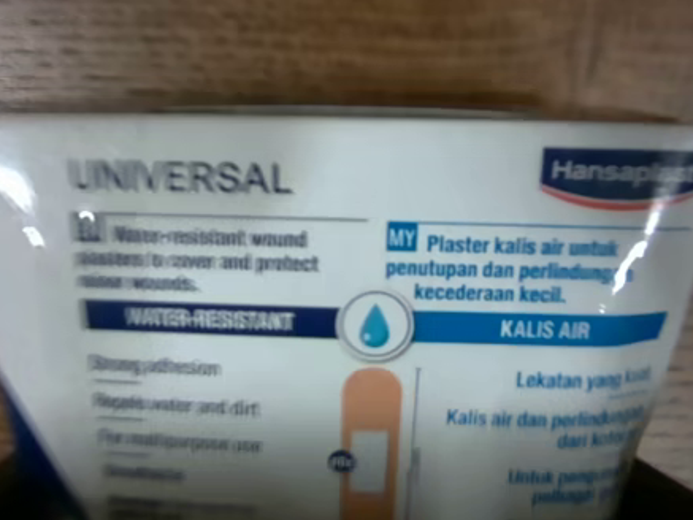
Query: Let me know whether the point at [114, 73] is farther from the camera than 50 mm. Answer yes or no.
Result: Yes
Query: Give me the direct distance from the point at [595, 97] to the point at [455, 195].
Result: 4.8 cm
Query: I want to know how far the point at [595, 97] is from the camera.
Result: 8.4 cm
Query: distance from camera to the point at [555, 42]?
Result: 8.1 cm
